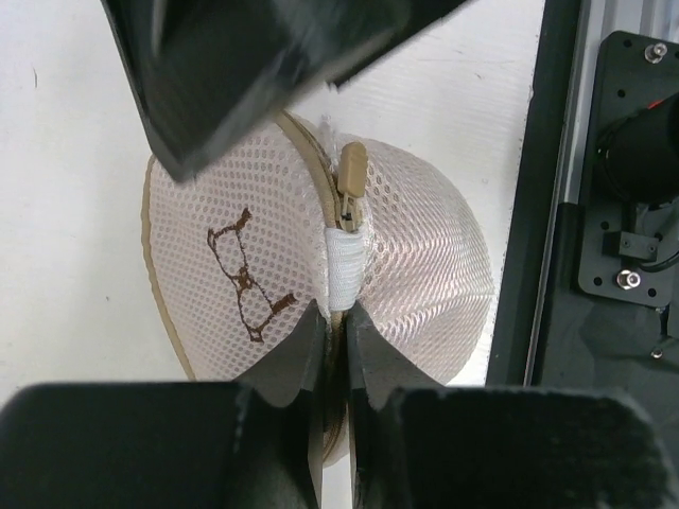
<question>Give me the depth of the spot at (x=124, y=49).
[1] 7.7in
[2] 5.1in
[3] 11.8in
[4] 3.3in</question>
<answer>[4] 3.3in</answer>
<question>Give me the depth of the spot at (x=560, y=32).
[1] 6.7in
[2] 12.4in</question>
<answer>[2] 12.4in</answer>
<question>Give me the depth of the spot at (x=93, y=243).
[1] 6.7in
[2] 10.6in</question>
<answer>[2] 10.6in</answer>
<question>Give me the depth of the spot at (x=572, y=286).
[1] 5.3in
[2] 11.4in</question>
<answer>[2] 11.4in</answer>
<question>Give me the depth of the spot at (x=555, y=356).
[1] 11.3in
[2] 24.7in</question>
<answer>[1] 11.3in</answer>
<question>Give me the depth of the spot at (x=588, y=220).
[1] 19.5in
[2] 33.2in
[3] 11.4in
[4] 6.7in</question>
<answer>[3] 11.4in</answer>
